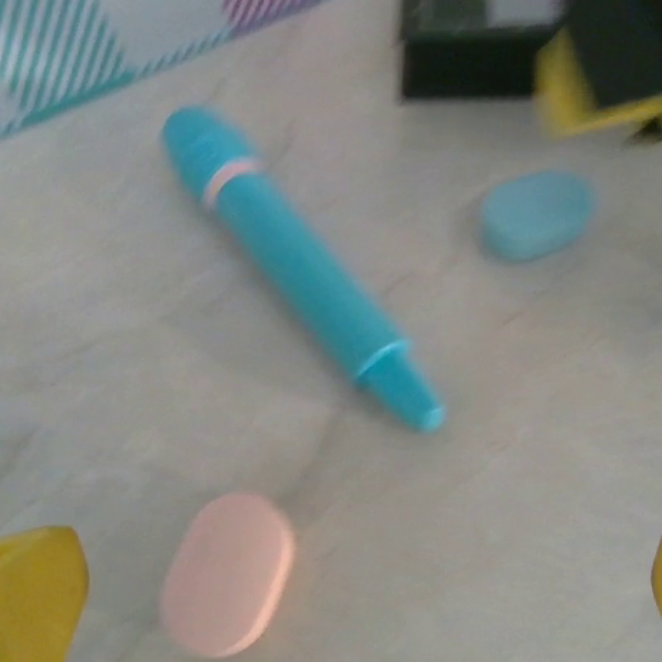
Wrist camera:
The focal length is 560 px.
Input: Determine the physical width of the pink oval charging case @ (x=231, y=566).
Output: roughly 4.3 cm
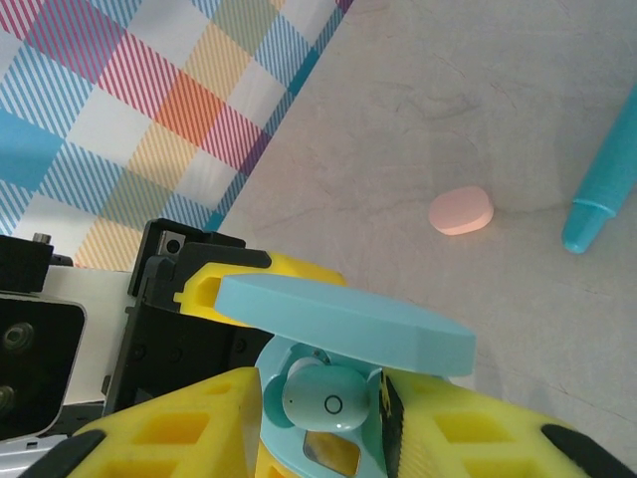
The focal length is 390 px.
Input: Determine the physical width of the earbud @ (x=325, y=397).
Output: roughly 2.1 cm
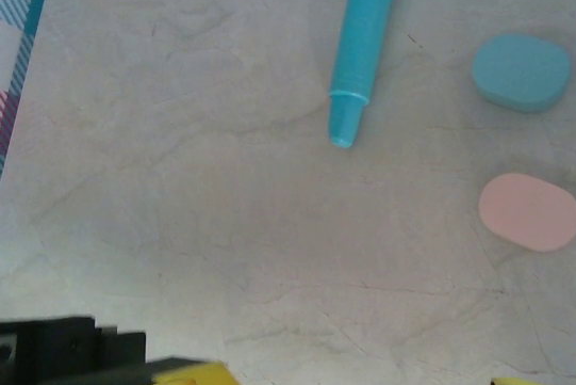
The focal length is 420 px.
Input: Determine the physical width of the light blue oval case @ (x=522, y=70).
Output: roughly 6.0 cm
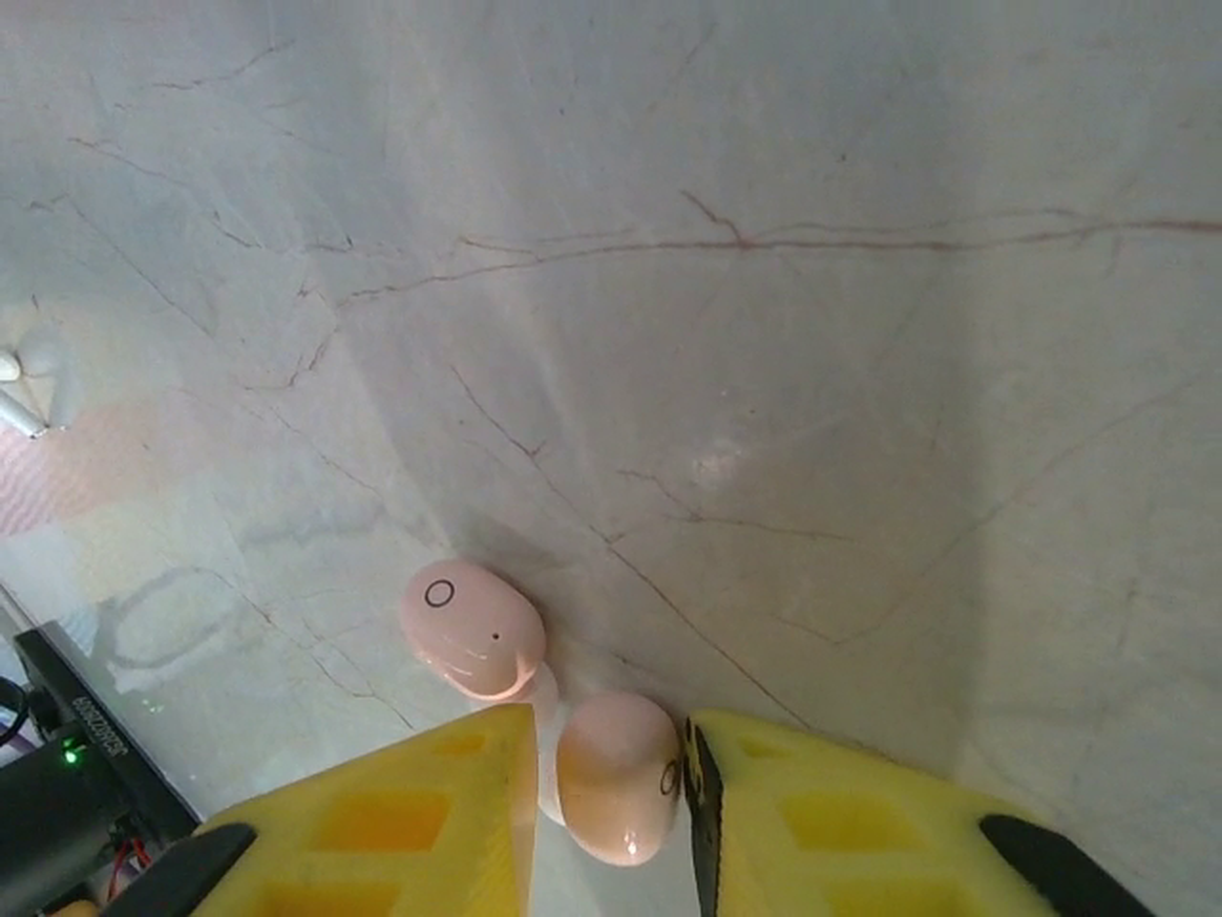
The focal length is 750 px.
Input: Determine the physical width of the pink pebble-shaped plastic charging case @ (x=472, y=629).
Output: roughly 1.4 cm
